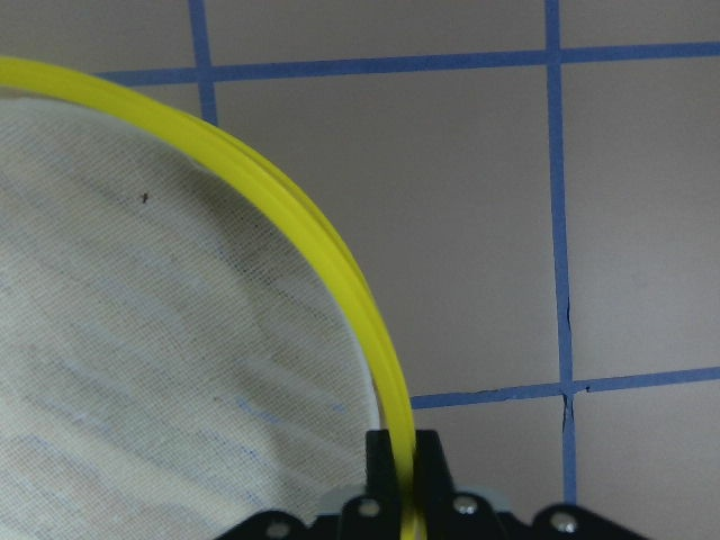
Which is closer: the surface at 78,323, the surface at 359,491?
Answer: The surface at 359,491
Give the depth of the surface at 351,206 relative to the camera.
Answer: 14.1 inches
is the surface at 3,361 more distant from the lens than the surface at 422,313
Reply YES or NO.
Answer: NO
What's the straight distance from the surface at 422,313 over to the surface at 351,206?
Answer: 3.6 inches
For this image, determine the depth of the surface at 588,402.
Answer: 15.4 inches
how far away is the surface at 459,177 from the camera in this shot
Answer: 14.2 inches
Work out how far the surface at 359,491 is from the surface at 78,323.
Answer: 4.7 inches
